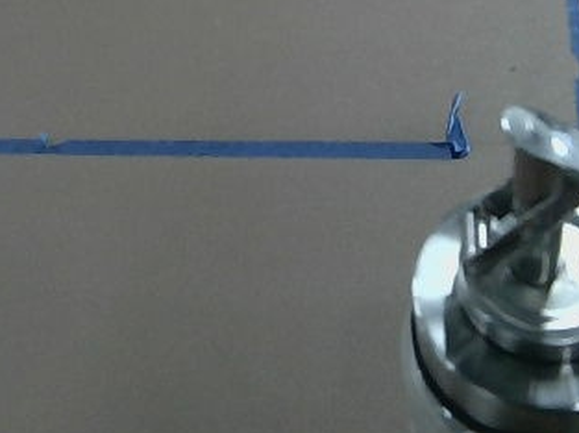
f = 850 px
Pixel (441, 432) or pixel (171, 409), farther from camera?
pixel (171, 409)

What's the depth to pixel (224, 163)? Use m.
0.410

Identify the one closer to the camera: pixel (380, 241) or pixel (552, 348).
pixel (552, 348)

Tell me the distance between pixel (552, 348) and pixel (224, 163). Use m.
0.271

Is the distance from the camera to pixel (337, 63) smaller than the distance from the camera to pixel (271, 426)? Reply YES or NO.
NO

